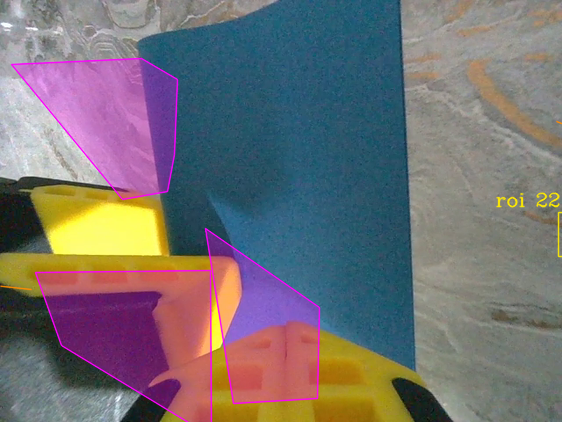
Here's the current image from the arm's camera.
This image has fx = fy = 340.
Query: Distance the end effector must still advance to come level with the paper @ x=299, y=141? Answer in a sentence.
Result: In the gripper's forward direction, the gap from the tips to the paper @ x=299, y=141 measures 0.9 inches.
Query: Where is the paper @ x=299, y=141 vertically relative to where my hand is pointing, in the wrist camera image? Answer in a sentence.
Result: In tool coordinates, the vertical delta from the gripper's pointing axis to the paper @ x=299, y=141 is 1.9 inches up.
